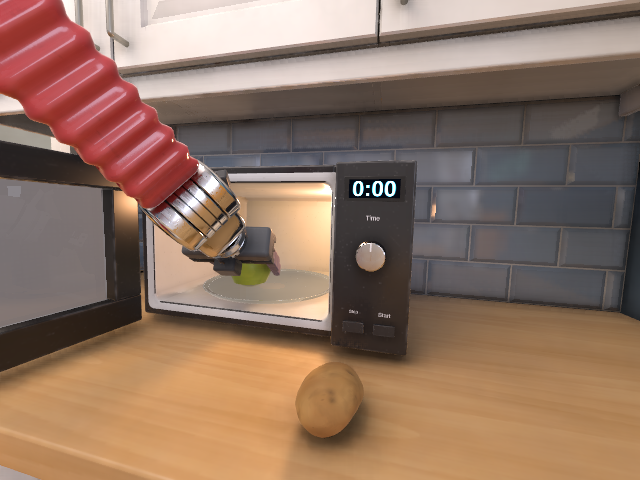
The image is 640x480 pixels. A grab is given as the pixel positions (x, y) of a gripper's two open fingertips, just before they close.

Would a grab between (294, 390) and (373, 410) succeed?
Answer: Yes

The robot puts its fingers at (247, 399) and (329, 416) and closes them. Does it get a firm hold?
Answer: No

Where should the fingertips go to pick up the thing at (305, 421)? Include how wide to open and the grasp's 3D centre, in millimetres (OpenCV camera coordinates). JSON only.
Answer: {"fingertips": [[293, 395], [371, 412]], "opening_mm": 81, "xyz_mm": [11, 164, 273]}

